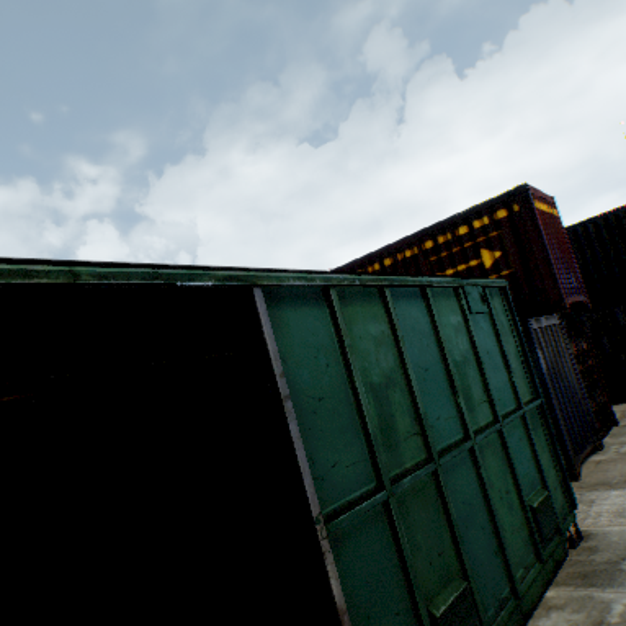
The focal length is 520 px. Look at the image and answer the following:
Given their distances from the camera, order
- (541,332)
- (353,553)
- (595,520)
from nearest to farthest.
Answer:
(353,553) → (595,520) → (541,332)

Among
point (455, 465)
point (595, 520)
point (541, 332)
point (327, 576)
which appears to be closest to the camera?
point (327, 576)

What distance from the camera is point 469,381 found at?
18.7ft

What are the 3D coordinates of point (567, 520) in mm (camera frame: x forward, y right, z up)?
(6790, 3124, -2612)

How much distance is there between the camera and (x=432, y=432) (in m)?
4.71

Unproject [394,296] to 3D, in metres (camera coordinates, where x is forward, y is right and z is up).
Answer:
(4.93, 0.71, 0.12)

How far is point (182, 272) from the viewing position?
282 cm

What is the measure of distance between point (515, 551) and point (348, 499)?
9.16 ft

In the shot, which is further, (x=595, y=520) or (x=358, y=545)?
(x=595, y=520)

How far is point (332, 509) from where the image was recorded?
331 centimetres

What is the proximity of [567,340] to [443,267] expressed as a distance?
10.7 feet

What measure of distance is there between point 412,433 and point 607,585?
308cm

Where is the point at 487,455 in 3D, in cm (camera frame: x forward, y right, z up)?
(551, 175, -147)

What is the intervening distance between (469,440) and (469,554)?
1051 mm

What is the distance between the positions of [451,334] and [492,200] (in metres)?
8.33

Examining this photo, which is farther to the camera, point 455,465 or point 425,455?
point 455,465

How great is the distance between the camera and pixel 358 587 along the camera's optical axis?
3.27 metres

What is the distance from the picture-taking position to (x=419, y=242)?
14.2 m

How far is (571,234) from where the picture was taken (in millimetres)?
19505

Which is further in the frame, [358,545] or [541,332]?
[541,332]

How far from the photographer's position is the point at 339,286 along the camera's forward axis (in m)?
4.22

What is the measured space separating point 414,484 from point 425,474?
0.15 metres

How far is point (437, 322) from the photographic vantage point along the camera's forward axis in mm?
5374
